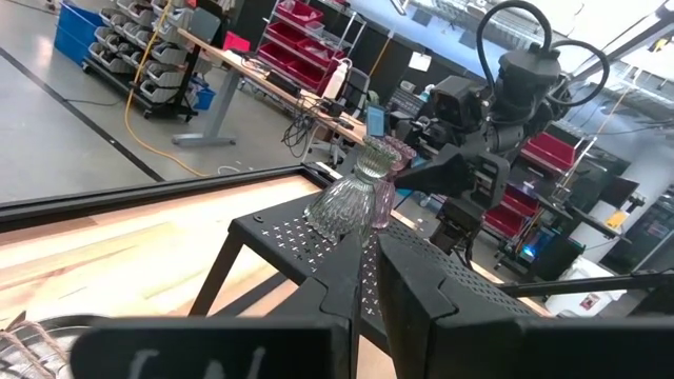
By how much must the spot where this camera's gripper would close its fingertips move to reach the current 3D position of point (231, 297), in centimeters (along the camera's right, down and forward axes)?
(-13.1, 9.7, 26.8)

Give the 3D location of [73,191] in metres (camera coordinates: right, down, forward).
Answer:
(-1.331, -0.008, 1.684)

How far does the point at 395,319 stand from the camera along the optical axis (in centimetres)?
8.4

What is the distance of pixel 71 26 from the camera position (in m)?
3.011

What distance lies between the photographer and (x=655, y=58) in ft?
12.257

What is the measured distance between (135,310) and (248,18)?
14.986 ft

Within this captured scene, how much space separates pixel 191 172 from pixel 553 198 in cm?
387.2

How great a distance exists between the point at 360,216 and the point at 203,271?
207mm

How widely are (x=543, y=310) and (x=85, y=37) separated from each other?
3.878m

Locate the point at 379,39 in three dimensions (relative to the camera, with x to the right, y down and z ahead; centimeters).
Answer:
(51.1, -196.4, 435.3)

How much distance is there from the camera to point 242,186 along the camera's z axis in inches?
24.56

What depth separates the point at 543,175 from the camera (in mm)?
4004

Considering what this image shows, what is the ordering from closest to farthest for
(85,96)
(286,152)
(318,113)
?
(318,113)
(85,96)
(286,152)

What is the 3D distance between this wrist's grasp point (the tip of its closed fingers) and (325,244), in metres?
0.184

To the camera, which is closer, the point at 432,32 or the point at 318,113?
the point at 318,113

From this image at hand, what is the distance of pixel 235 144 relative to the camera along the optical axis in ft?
10.997

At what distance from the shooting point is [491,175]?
1.140 ft

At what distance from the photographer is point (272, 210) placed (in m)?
0.299

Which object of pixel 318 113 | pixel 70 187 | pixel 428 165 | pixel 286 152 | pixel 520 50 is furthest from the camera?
pixel 286 152

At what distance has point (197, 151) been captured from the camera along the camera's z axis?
9.249ft

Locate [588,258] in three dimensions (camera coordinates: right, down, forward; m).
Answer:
(2.865, 0.759, 3.892)

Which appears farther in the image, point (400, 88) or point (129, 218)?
point (400, 88)

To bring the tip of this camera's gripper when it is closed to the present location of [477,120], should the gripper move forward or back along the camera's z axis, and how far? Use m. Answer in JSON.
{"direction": "forward", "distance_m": 0.269}

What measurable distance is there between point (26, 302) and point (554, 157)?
4.616 m

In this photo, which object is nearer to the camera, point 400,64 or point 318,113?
point 318,113

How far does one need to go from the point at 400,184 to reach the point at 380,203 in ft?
0.150

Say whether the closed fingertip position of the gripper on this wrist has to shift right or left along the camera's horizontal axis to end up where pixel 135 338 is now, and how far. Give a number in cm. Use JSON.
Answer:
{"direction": "left", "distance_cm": 3.1}
